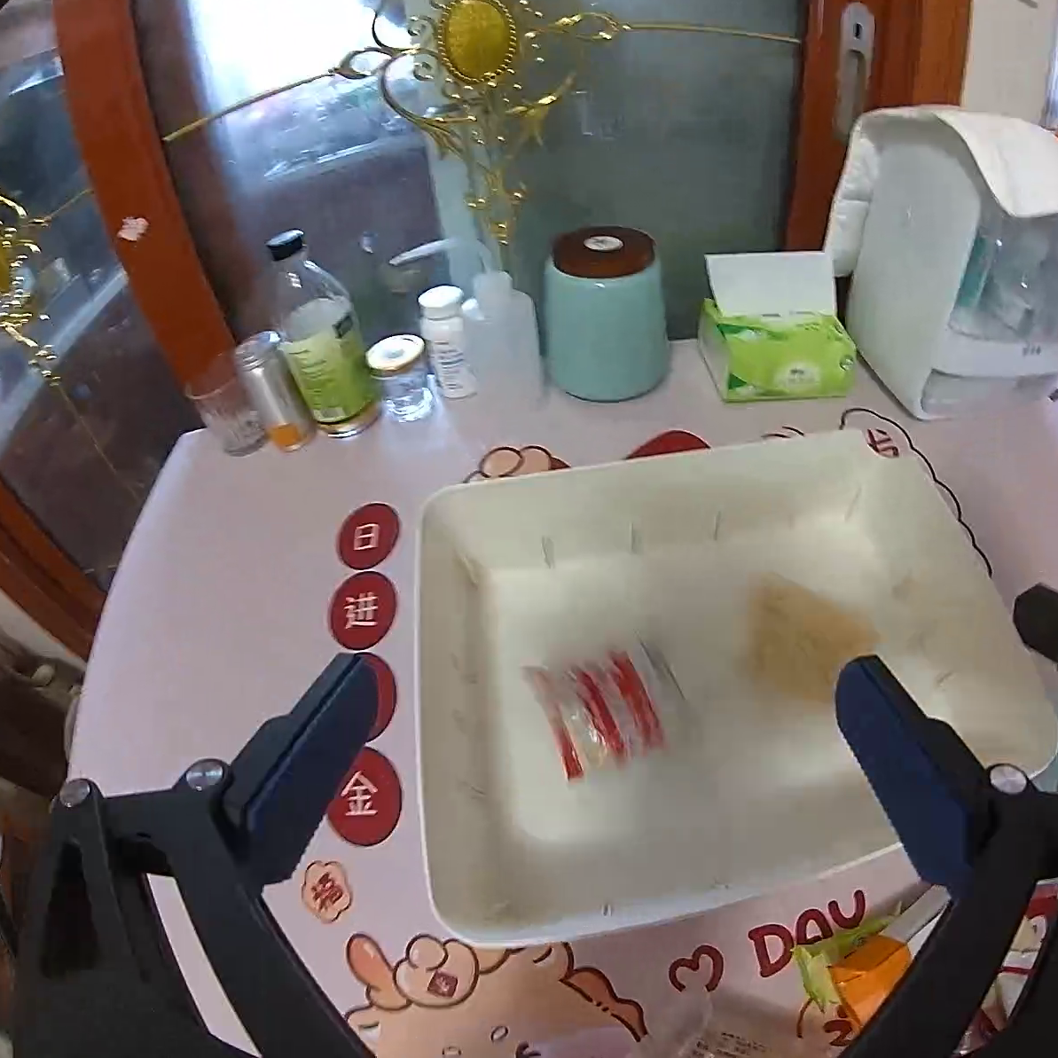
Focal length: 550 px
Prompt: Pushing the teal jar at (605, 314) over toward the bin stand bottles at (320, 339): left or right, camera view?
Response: left

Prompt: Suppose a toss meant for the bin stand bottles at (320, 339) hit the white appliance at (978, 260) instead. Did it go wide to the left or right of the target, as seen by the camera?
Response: right

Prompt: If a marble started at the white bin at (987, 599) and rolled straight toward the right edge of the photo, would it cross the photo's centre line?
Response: no

